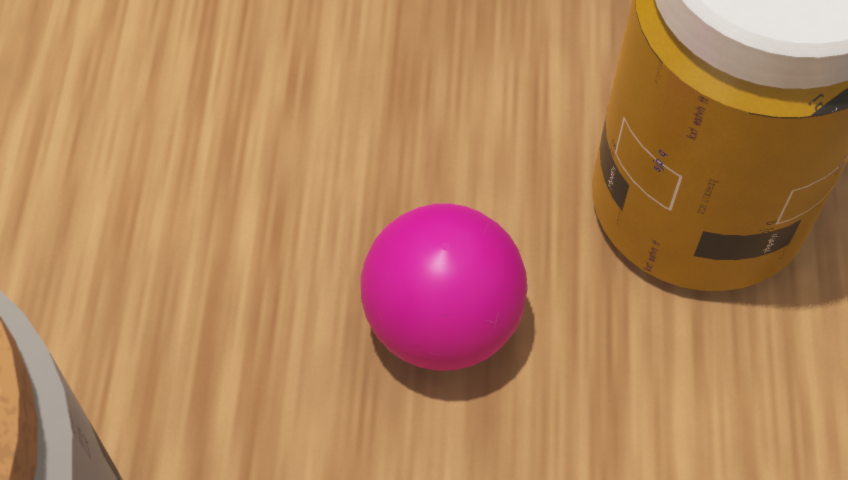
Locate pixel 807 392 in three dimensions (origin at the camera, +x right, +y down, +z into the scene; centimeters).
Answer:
(10.1, 4.0, 35.1)

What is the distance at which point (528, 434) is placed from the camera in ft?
1.13

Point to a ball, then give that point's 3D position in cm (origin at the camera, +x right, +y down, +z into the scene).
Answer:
(443, 287), at (0.5, 1.1, 32.0)

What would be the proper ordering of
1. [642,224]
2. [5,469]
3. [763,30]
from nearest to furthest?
[5,469] → [763,30] → [642,224]

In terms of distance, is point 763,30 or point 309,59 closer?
point 763,30

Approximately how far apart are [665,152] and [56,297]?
16.9cm

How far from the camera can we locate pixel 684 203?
0.33 metres

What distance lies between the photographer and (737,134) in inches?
11.62

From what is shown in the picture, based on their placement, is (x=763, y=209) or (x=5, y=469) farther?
(x=763, y=209)

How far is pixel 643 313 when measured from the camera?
14.27 inches

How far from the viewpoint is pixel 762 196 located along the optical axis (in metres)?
0.32

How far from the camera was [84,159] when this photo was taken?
385 mm

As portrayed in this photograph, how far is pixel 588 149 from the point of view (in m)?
0.39

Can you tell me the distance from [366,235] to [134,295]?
0.07 metres

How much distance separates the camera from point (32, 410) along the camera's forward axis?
0.644 feet

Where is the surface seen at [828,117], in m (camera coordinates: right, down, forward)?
(0.088, -0.027, 0.289)

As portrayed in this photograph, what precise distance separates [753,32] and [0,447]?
6.69 inches
